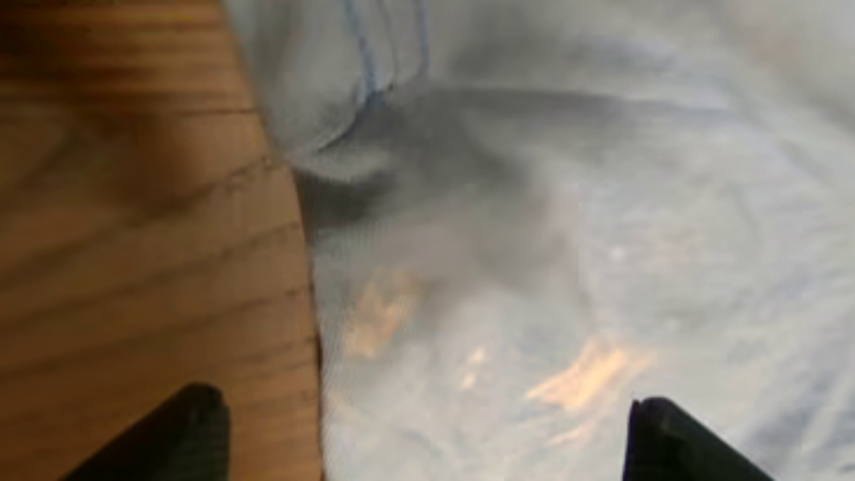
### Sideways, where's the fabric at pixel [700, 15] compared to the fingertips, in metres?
Right by 0.038 m.

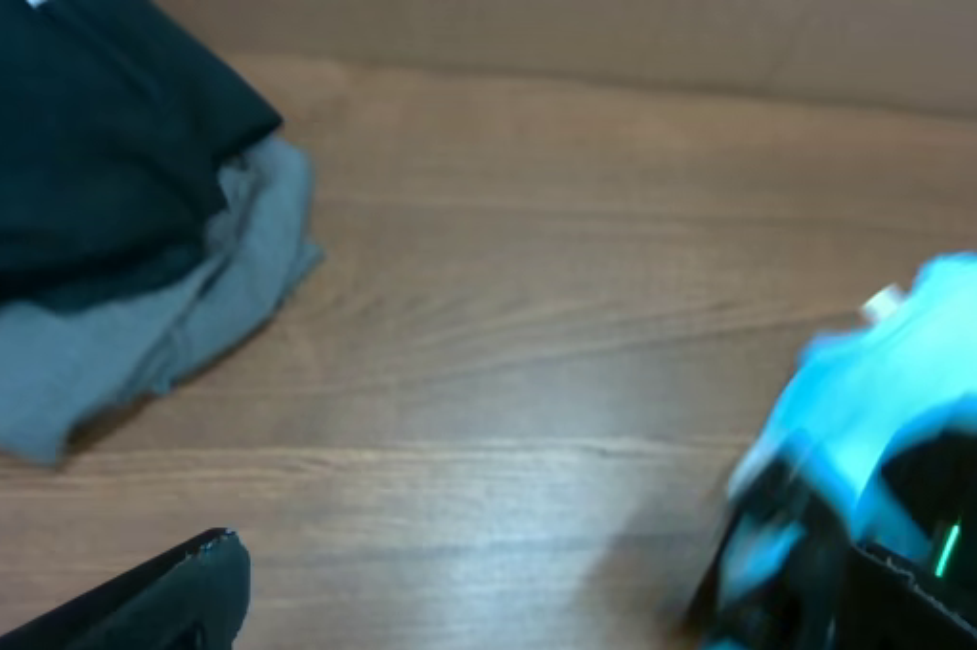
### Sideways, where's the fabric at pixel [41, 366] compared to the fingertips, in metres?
Left by 0.281 m.

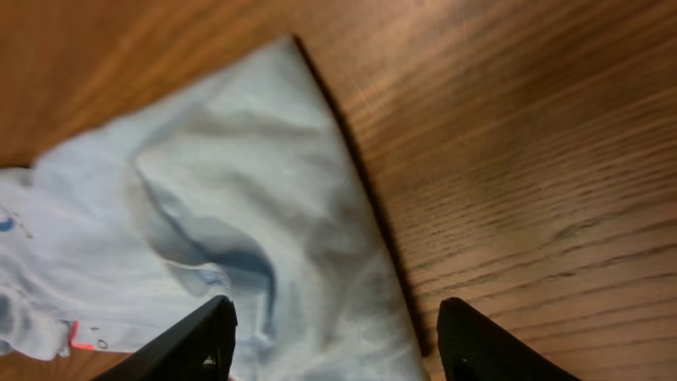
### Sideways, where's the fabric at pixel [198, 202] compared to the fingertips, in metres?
Left by 0.071 m.

